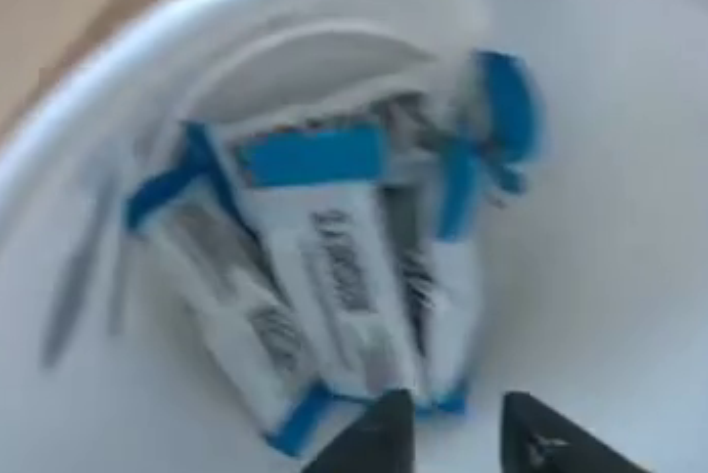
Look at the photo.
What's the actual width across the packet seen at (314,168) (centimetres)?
Around 3.1 centimetres.
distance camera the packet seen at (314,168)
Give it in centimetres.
Around 15.5 centimetres.
